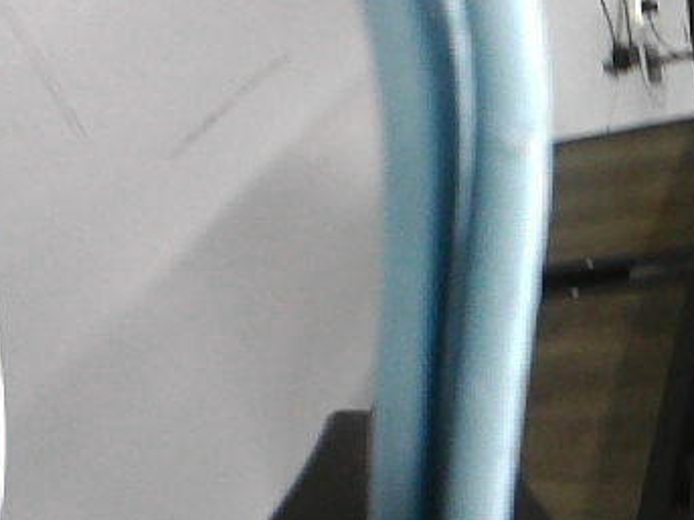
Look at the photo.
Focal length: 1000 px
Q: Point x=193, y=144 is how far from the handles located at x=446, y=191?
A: 60.2 inches.
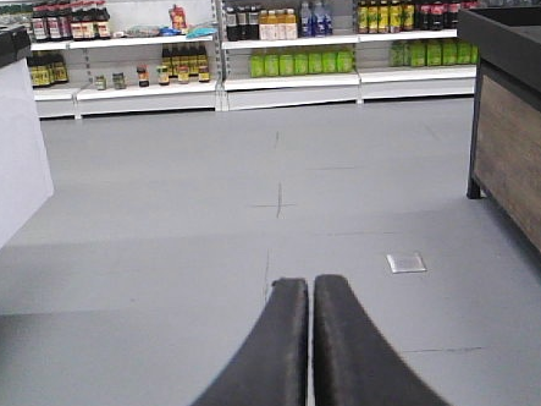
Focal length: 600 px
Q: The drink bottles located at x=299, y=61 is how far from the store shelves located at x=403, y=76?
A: 27.6 inches.
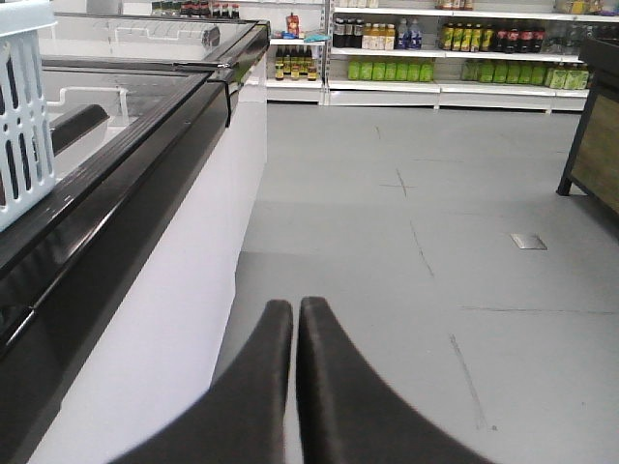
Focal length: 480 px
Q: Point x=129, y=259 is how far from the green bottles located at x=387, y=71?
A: 151.1 inches.
